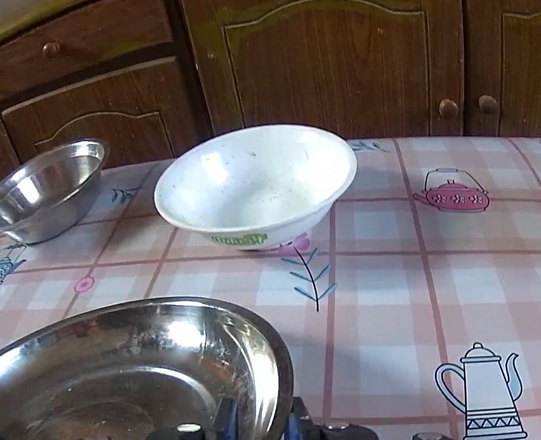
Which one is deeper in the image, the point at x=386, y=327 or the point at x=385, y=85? the point at x=385, y=85
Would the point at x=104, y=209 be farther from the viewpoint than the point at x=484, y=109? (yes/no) no
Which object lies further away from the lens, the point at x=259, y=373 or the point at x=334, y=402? the point at x=334, y=402
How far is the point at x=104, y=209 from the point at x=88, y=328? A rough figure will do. ~25 cm
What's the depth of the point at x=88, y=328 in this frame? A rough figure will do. ~22 cm
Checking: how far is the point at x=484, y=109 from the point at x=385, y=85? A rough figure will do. ~15 cm
